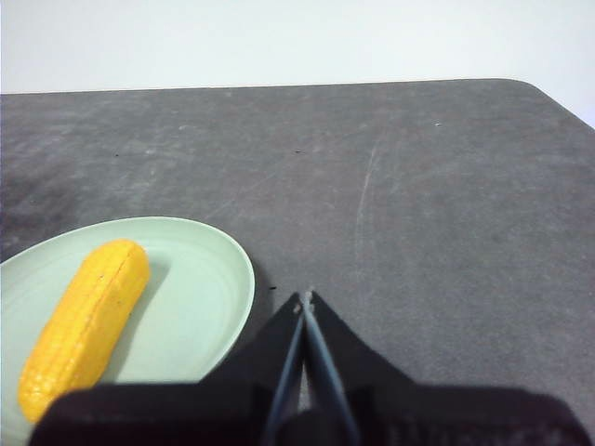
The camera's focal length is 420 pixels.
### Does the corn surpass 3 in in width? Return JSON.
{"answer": false}

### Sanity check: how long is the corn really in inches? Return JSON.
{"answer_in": 5.0}

